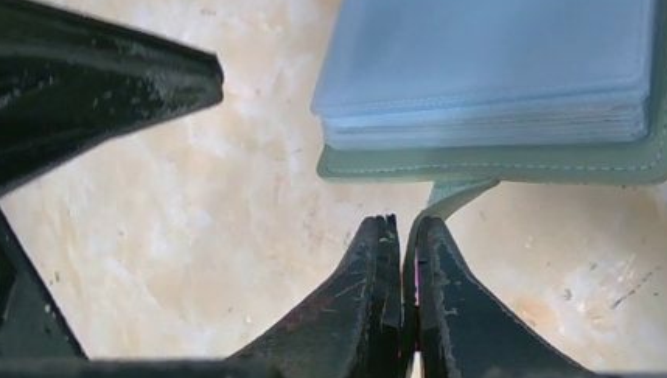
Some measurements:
depth from camera for pixel (224,263)
Use a full sentence.
Answer:
The estimated depth of pixel (224,263) from the camera is 0.293 m.
Depth estimate for pixel (341,30), please. Tell me briefly.
Answer:
The camera sees pixel (341,30) at a depth of 0.189 m.
how far away is pixel (274,196) from the camera in this shot
Tell me briefly.
Answer:
Pixel (274,196) appears at a camera distance of 0.268 m.
From the camera, how far is pixel (520,58)? Tell me briefly.
Answer:
The camera sees pixel (520,58) at a depth of 0.148 m.
By how much does the camera's distance to pixel (563,193) exceed its distance to pixel (369,319)? Use a full sentence.
Answer:
The depth of pixel (563,193) minus the depth of pixel (369,319) comes out to 0.095 m.
